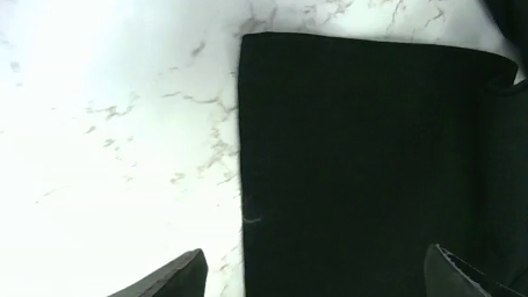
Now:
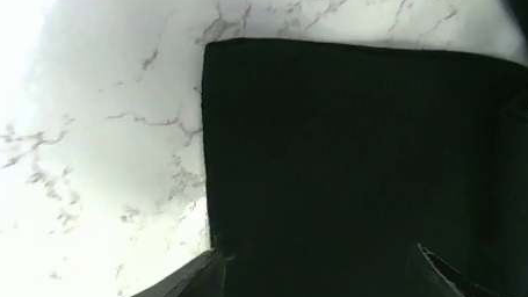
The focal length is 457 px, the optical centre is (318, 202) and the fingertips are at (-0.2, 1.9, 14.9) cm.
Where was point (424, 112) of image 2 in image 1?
[419, 96]
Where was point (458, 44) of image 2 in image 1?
[447, 40]
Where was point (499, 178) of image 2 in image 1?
[484, 149]
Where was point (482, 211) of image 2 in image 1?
[474, 185]
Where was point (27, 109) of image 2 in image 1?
[104, 87]
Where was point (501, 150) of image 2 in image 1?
[484, 124]
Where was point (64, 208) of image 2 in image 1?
[127, 170]
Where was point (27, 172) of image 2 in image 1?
[102, 138]
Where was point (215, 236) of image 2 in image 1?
[245, 200]
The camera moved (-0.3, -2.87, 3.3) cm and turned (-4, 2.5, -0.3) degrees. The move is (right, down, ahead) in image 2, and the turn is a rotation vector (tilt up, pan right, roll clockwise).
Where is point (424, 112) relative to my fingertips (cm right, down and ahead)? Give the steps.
Match in image 1: (419, 96)
Lens distortion: small
Without the rotation = (419, 96) rotated by (4, -2.5, 0.3) degrees = (401, 63)
Shift in y = 63 − 112 = -49 px
Pixels from centre = 63 − 202 = -139 px
Depth = (focal length × move down − pixels from centre × move ahead) ÷ shift = (457 × (-2.87) − (-139) × 3.3) ÷ (-49) = (-1311.59 − (-458.7)) ÷ (-49) = -852.89 ÷ (-49) = 17.4 cm
Right of the camera = (x − centre x) × depth ÷ focal length = (424 − 318) × 17.4 ÷ 457 = 4.0 cm
Down from the camera = (y − centre y) × depth ÷ focal length = (112 − 202) × 17.4 ÷ 457 = -3.4 cm
Offset = (right, down, depth) − fingertips = (4.0, -3.4, 17.4) − (-0.2, 1.9, 14.9) = (4.2, -5.3, 2.5) cm
Between the fingers? no
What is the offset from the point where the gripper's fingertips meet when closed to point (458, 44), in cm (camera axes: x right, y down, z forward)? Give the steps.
Match in image 1: (447, 40)
Lens distortion: small
Without the rotation = (447, 40) rotated by (4, -2.5, 0.3) degrees = (430, 6)
Shift in y = 6 − 44 = -38 px
Pixels from centre = 6 − 202 = -196 px
Depth = (focal length × move down − pixels from centre × move ahead) ÷ shift = (457 × (-2.87) − (-196) × 3.3) ÷ (-38) = (-1311.59 − (-646.8)) ÷ (-38) = -664.79 ÷ (-38) = 17.5 cm
Right of the camera = (x − centre x) × depth ÷ focal length = (458 − 318) × 17.5 ÷ 457 = 5.4 cm
Down from the camera = (y − centre y) × depth ÷ focal length = (44 − 202) × 17.5 ÷ 457 = -6.1 cm
Offset = (right, down, depth) − fingertips = (5.4, -6.1, 17.5) − (-0.2, 1.9, 14.9) = (5.6, -8.0, 2.6) cm
Between the fingers? no
